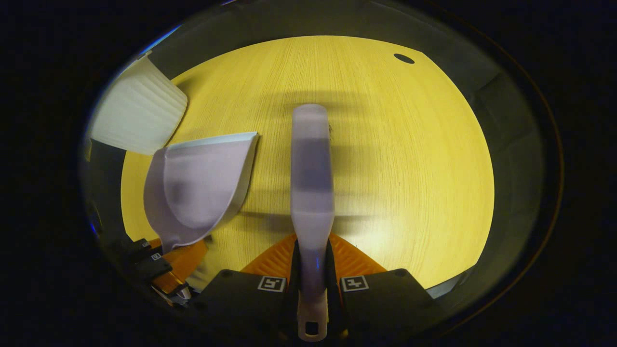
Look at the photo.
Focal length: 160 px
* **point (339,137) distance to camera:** 166 millimetres
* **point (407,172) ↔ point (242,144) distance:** 203 millimetres
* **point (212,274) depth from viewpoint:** 145 millimetres
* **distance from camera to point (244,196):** 158 millimetres
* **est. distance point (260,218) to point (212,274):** 140 millimetres
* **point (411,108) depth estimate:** 167 millimetres
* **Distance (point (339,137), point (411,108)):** 132 millimetres
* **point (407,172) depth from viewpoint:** 153 millimetres
